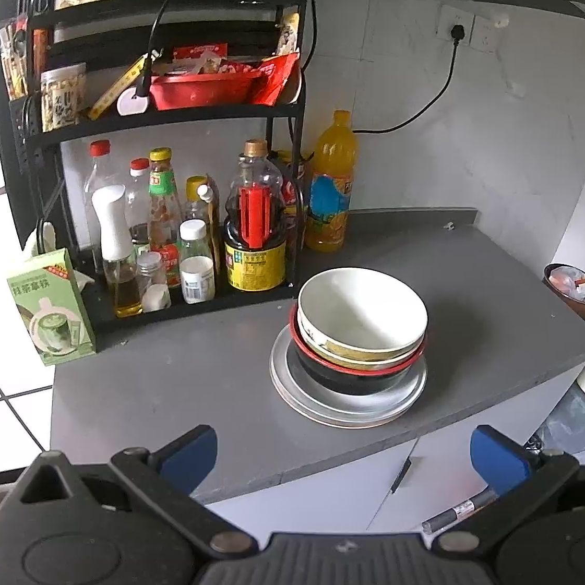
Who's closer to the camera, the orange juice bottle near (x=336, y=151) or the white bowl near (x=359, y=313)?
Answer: white bowl
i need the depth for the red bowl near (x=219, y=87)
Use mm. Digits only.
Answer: 422
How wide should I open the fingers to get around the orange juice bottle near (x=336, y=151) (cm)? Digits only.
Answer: 7.4
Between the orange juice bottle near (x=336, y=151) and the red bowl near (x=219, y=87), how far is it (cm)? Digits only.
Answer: 26.4
